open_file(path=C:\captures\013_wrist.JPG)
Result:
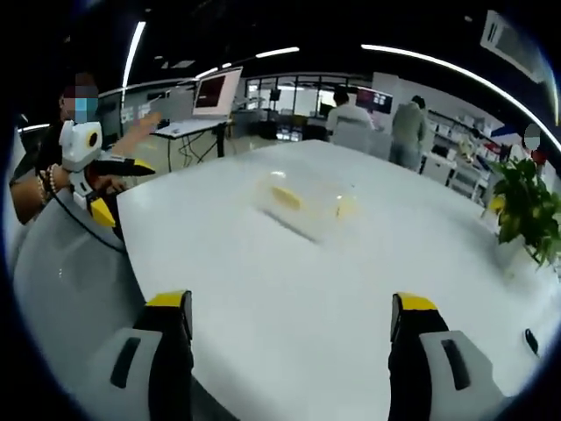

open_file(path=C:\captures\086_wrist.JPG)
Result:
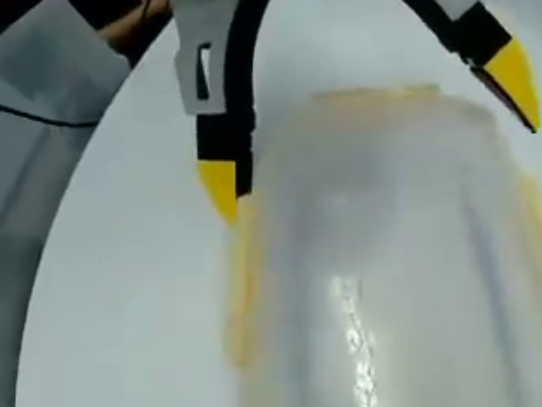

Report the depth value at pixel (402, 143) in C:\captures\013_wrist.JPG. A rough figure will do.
The z-distance from the camera to pixel (402, 143) in C:\captures\013_wrist.JPG is 1.9 meters.

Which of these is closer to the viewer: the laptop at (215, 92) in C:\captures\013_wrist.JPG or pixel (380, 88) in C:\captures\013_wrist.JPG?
Measured from the camera, the closer of the laptop at (215, 92) in C:\captures\013_wrist.JPG and pixel (380, 88) in C:\captures\013_wrist.JPG is the laptop at (215, 92) in C:\captures\013_wrist.JPG.

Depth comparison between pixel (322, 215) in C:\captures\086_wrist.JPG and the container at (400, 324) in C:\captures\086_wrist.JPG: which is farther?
Seen from the camera, of pixel (322, 215) in C:\captures\086_wrist.JPG and the container at (400, 324) in C:\captures\086_wrist.JPG the further one is pixel (322, 215) in C:\captures\086_wrist.JPG.

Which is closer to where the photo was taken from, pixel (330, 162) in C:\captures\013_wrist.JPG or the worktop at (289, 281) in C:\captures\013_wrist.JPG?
Looking at pixel (330, 162) in C:\captures\013_wrist.JPG and the worktop at (289, 281) in C:\captures\013_wrist.JPG, the camera sits closer to the worktop at (289, 281) in C:\captures\013_wrist.JPG.

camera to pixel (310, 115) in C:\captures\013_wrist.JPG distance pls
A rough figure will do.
Looking through the camera, pixel (310, 115) in C:\captures\013_wrist.JPG is about 4.9 meters away.

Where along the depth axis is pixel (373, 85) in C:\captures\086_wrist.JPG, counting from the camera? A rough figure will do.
The depth of pixel (373, 85) in C:\captures\086_wrist.JPG is 0.3 meters.

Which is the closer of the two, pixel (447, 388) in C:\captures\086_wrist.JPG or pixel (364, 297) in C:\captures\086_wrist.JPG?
Of pixel (447, 388) in C:\captures\086_wrist.JPG and pixel (364, 297) in C:\captures\086_wrist.JPG, the one in front from the camera's view is pixel (447, 388) in C:\captures\086_wrist.JPG.

